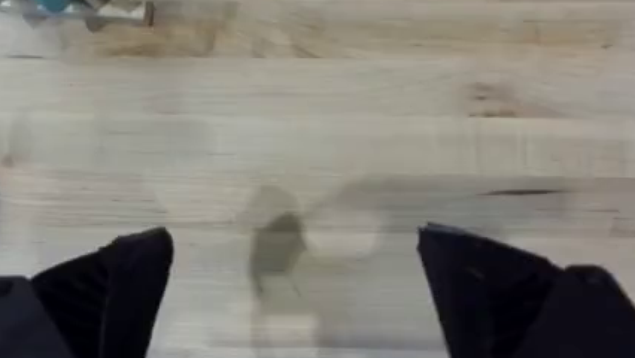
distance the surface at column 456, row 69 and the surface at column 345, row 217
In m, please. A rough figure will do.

Somewhere around 0.14 m.

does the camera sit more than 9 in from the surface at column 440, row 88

Yes.

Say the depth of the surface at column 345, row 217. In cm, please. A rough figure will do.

Looks like 42 cm.

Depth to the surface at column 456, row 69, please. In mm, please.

433 mm, roughly.

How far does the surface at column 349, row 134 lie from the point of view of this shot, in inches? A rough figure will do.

Its depth is about 17 in.

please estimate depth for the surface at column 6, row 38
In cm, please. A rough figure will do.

That's 43 cm.

